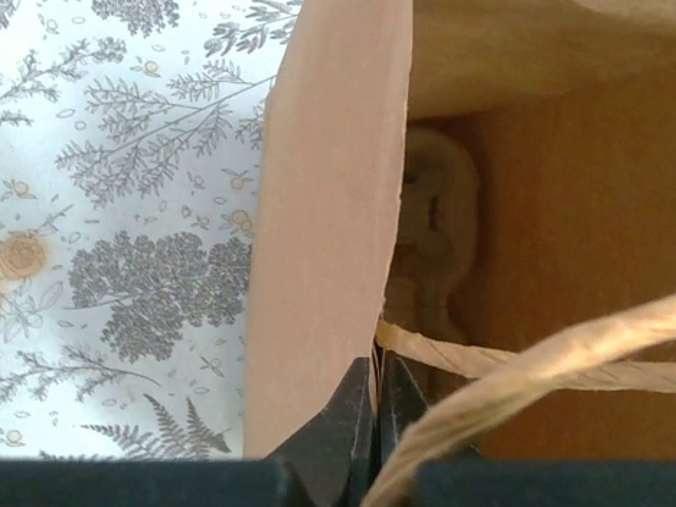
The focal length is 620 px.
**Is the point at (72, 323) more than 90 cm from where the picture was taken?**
No.

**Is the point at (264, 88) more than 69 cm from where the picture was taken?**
No.

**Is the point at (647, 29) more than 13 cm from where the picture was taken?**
Yes.

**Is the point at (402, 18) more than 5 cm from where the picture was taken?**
Yes.

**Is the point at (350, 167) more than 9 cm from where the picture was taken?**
Yes.

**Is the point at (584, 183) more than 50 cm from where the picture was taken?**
No.

